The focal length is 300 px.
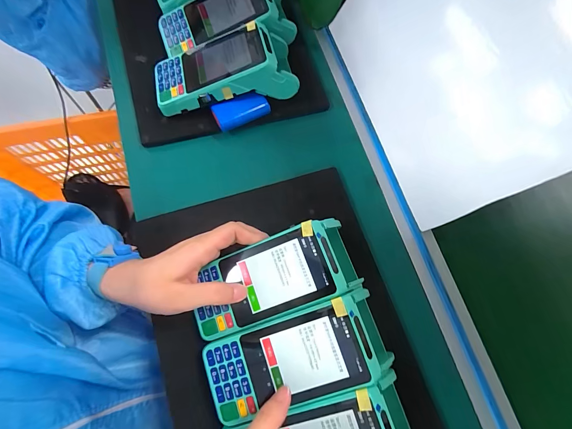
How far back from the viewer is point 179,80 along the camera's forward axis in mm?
363

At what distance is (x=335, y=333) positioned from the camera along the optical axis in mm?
260

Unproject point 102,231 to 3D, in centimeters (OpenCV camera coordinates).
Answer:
(-19.3, 1.8, 30.7)

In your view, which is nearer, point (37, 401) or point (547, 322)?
point (37, 401)

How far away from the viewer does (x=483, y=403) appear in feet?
1.023

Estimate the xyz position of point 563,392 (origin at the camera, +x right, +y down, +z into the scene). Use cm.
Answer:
(63.3, 40.7, 68.3)

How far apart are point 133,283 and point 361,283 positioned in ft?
0.697

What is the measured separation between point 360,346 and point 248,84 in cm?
30.3

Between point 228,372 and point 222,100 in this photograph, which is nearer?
point 228,372

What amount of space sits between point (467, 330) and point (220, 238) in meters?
0.301

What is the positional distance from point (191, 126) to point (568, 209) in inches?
30.52

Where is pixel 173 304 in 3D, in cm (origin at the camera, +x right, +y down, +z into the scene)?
(-9.5, 7.6, 24.5)

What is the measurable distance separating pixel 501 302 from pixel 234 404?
0.813m

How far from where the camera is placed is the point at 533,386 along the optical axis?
723mm

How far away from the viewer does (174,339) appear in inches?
11.64

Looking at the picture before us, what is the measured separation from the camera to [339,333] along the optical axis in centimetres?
25.9

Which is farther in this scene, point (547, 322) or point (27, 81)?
point (27, 81)

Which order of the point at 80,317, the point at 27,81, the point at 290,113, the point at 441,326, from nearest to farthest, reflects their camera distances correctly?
the point at 80,317
the point at 441,326
the point at 290,113
the point at 27,81

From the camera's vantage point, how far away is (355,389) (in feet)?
0.807

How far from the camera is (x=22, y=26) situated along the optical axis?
507 millimetres

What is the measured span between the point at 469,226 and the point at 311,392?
0.717 metres

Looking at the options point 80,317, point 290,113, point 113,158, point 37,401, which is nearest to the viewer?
point 37,401

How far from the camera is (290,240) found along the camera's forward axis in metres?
0.287
